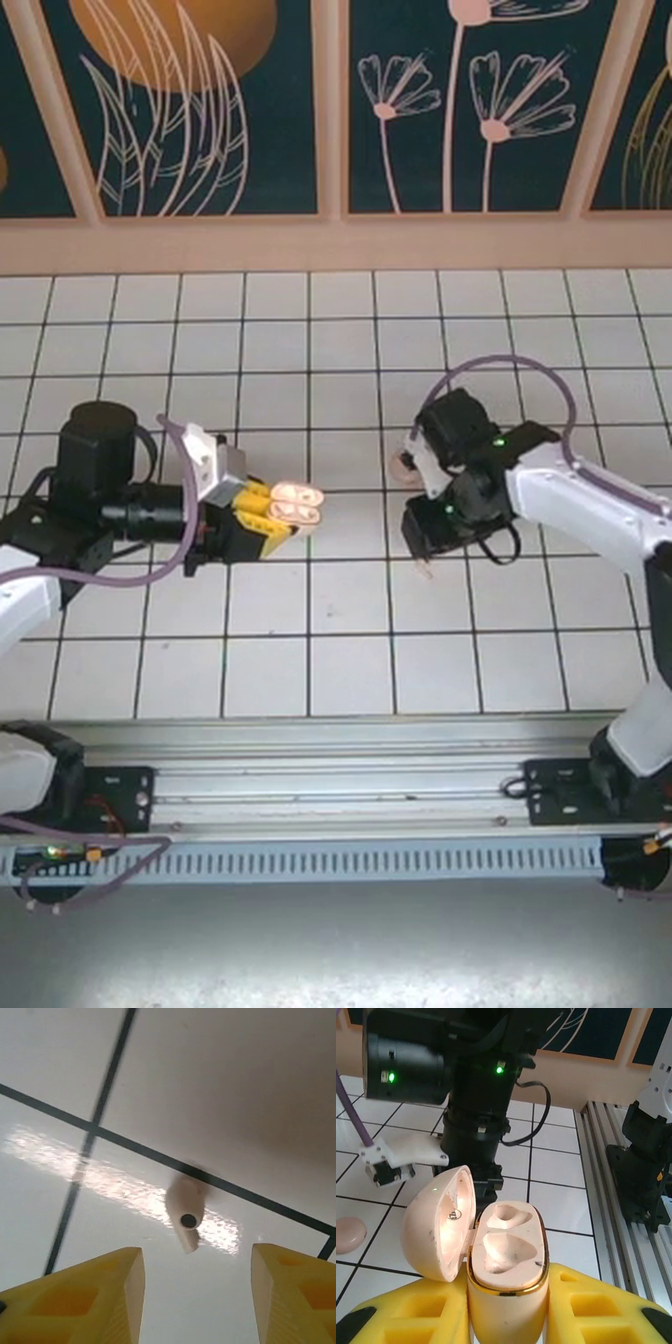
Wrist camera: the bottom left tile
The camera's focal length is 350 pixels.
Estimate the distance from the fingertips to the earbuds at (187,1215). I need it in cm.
Distance from the claw tips to the earbuds at (187,1215) is estimated at 2.8 cm.
